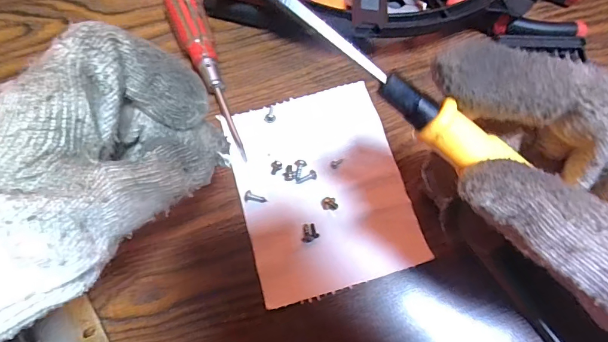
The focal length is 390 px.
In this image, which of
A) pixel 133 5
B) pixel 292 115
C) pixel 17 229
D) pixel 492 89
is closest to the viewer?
pixel 17 229

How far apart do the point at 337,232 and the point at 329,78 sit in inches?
4.42

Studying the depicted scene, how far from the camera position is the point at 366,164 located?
25.6cm

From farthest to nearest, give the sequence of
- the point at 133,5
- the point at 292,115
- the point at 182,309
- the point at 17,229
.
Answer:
the point at 133,5 → the point at 292,115 → the point at 182,309 → the point at 17,229

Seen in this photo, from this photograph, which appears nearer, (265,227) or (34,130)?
(34,130)

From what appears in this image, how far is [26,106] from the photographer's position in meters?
0.124

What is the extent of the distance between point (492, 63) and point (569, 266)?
76mm

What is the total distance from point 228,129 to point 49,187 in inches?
5.90

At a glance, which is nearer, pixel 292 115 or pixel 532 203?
pixel 532 203

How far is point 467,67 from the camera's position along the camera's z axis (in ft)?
0.471

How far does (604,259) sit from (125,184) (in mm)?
168

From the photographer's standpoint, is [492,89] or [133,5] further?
[133,5]

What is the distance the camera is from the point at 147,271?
0.244 meters

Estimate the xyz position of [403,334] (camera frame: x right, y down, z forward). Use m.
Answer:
(0.059, 0.098, 0.232)

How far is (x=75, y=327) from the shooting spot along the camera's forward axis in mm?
230

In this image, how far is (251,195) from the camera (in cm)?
25.3

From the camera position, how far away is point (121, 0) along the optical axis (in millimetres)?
311

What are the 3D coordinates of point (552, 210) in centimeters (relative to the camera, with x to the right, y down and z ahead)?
(8.2, 1.3, 12.7)

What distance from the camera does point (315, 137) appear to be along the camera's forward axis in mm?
266

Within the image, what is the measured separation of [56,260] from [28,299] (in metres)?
0.017

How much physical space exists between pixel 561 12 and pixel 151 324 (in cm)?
35.6

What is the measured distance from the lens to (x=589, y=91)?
0.132 m

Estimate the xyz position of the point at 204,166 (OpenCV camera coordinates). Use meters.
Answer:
(-0.045, -0.002, 0.178)
